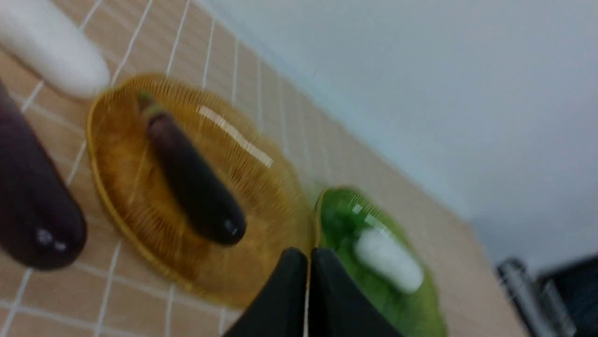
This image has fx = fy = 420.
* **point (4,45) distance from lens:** 25.8 centimetres
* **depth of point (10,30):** 26.2 centimetres
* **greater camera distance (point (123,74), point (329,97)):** point (329,97)
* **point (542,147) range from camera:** 69.8 centimetres
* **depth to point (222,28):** 44.9 centimetres
